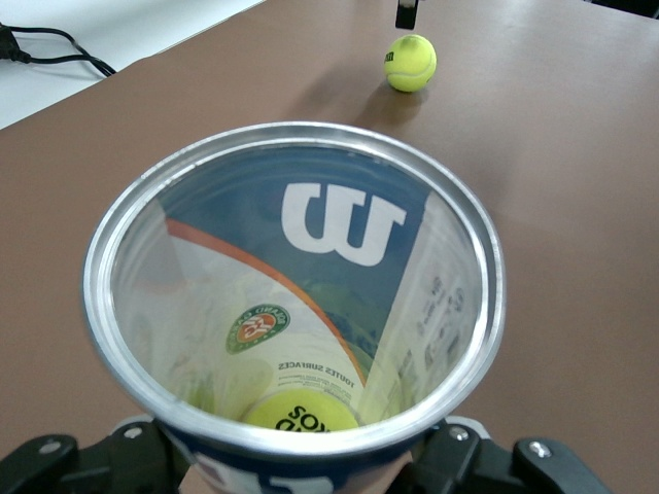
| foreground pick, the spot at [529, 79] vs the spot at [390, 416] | The spot at [390, 416]. |
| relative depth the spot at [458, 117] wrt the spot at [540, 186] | 0.074m. |
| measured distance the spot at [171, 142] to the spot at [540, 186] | 0.388m. |
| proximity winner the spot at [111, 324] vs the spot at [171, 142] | The spot at [111, 324]. |
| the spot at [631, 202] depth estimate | 0.414m. |
